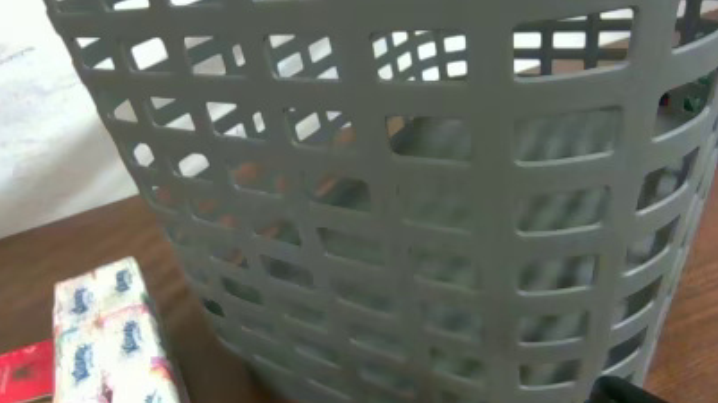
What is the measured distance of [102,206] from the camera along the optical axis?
0.588m

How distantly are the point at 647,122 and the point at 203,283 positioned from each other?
0.209 m

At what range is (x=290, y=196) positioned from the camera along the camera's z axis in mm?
199

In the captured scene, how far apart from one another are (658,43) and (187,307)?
14.36 inches

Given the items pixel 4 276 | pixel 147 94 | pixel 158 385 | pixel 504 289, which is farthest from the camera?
pixel 4 276

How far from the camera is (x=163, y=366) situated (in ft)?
0.886

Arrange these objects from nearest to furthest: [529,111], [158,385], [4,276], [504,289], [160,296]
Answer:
[529,111] < [504,289] < [158,385] < [160,296] < [4,276]

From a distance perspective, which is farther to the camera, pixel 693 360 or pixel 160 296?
pixel 160 296

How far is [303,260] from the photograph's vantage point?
0.218 m

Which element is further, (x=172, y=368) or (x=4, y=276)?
(x=4, y=276)

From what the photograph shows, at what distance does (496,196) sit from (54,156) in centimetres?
52.4

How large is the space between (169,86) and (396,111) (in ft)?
0.280

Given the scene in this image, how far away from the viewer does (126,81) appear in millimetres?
203

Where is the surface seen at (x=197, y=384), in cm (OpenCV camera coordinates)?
(-10.0, 11.3, 35.0)

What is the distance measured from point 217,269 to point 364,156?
0.121 metres

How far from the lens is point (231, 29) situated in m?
0.163

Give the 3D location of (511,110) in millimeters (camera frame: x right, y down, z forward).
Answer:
(35, -21, 140)

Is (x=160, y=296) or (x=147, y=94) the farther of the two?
(x=160, y=296)

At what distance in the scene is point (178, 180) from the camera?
229 millimetres

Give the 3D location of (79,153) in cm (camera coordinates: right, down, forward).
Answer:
(-28.2, -4.9, 56.2)

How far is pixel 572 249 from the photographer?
6.39 inches

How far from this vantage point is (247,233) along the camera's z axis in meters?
0.227

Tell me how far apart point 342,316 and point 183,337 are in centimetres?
20.3
